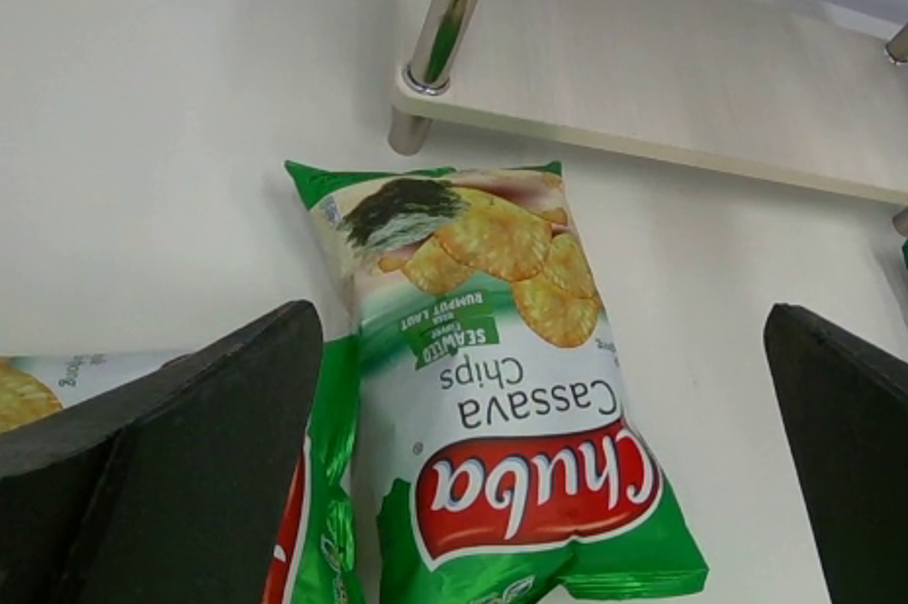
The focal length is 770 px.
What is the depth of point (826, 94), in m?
0.65
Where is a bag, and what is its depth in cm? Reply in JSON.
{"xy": [513, 481], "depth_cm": 34.8}
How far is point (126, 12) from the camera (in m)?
0.50
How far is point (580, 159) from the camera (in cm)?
58.6
